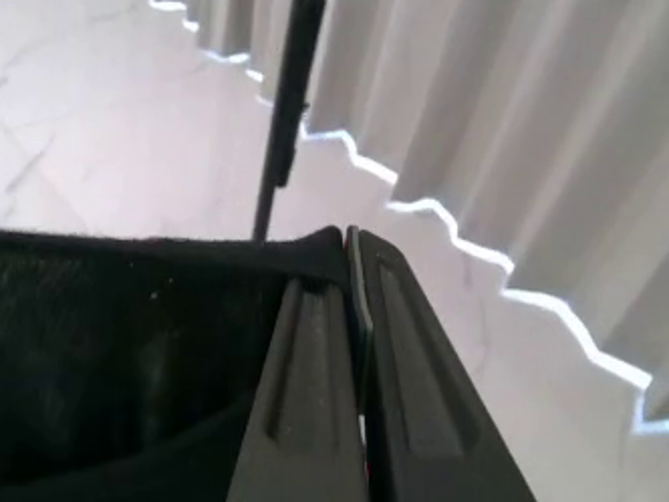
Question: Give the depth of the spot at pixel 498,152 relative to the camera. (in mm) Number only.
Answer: 1481

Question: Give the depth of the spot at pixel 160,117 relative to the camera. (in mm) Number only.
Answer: 1824

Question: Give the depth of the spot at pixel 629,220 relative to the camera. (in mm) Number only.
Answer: 1374

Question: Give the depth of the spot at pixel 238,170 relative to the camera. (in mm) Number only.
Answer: 1727

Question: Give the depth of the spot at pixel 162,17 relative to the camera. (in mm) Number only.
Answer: 2197

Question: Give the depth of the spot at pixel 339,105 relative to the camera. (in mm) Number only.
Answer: 1857

